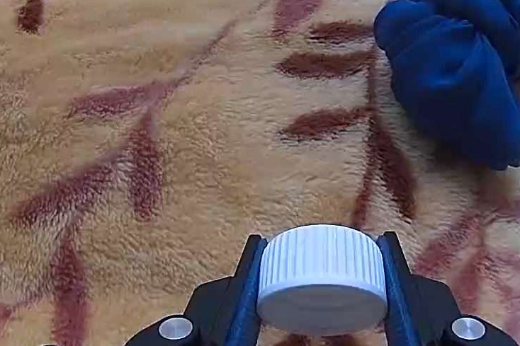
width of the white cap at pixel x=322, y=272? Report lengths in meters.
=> 0.03 m
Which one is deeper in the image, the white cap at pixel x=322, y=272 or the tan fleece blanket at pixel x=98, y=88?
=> the tan fleece blanket
